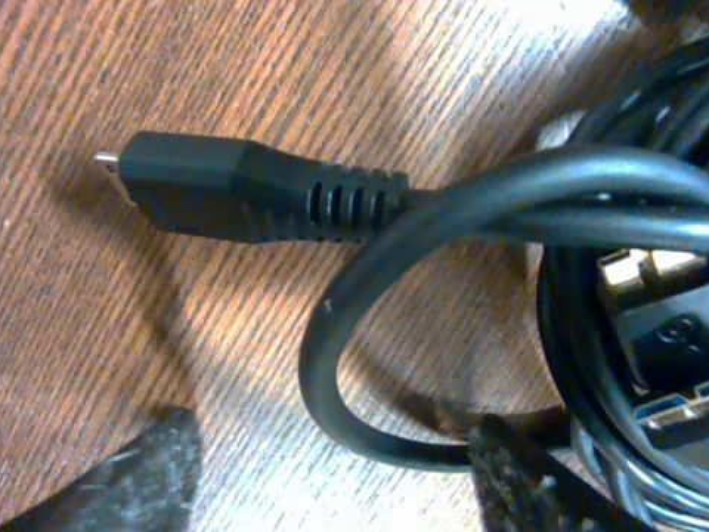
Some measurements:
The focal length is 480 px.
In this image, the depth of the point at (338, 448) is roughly 10 centimeters.
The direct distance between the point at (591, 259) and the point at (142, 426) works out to 9 centimeters.
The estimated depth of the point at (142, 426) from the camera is 10 centimeters.
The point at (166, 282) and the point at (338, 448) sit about 5 centimeters from each other.
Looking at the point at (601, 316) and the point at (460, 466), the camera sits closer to the point at (601, 316).
